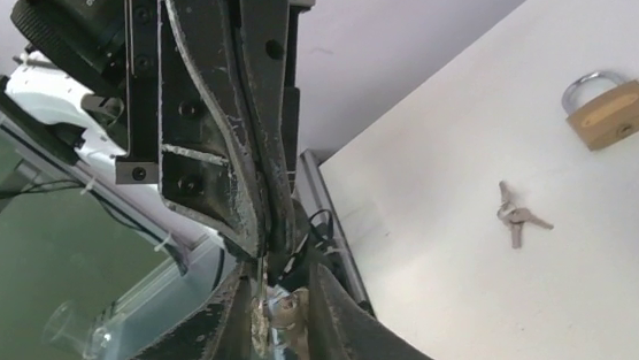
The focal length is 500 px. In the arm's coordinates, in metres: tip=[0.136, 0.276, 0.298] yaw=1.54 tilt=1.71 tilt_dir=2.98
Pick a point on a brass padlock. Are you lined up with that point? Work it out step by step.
Brass padlock: pixel (628, 107)
Going straight down, the gripper lands at: (280, 273)
Gap right in the picture ~ 0.165 m
Gap up in the picture ~ 0.298 m
Picture right, in the arm's axes = (cos(yaw), sin(yaw)) = (cos(1.54), sin(1.54)) = (0.031, 1.000)
Picture up, in the arm's axes = (-sin(yaw), cos(yaw)) = (-1.000, 0.031)
Move = gap right * picture right + gap up * picture up = 0.165 * (0.031, 1.000) + 0.298 * (-1.000, 0.031) = (-0.293, 0.174) m
Target = tip + move = (0.136, 0.276) + (-0.293, 0.174) = (-0.157, 0.450) m
Distance to move = sqrt((-0.293)**2 + 0.174**2) = 0.341 m
Lined up (within 0.02 m)? 0.341 >= 0.02, so no
